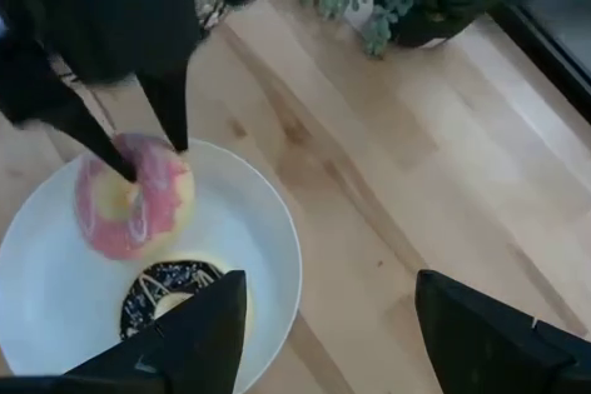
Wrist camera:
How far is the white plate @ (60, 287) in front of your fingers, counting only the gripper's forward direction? 14.1 centimetres
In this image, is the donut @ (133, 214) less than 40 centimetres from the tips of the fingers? Yes
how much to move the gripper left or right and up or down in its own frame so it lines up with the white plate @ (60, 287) Left: 17.2 centimetres, then down: 7.9 centimetres
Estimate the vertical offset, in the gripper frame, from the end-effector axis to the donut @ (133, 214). Down: 2.7 centimetres
